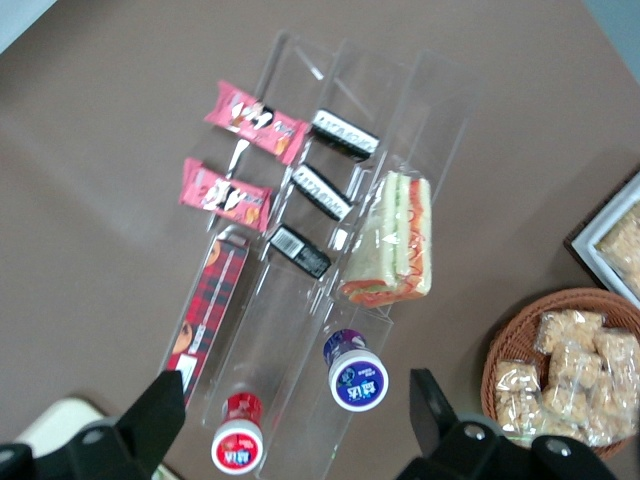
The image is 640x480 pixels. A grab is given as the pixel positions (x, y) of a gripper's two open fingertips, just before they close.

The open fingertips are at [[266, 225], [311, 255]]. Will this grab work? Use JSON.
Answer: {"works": false, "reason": "finger_hits_object"}

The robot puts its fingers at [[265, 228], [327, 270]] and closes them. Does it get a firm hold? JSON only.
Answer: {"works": false, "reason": "blocked"}

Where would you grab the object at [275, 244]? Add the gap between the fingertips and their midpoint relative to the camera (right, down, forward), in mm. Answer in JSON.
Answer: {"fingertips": [[284, 265], [312, 230]], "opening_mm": 52, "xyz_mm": [-30, 8, 453]}

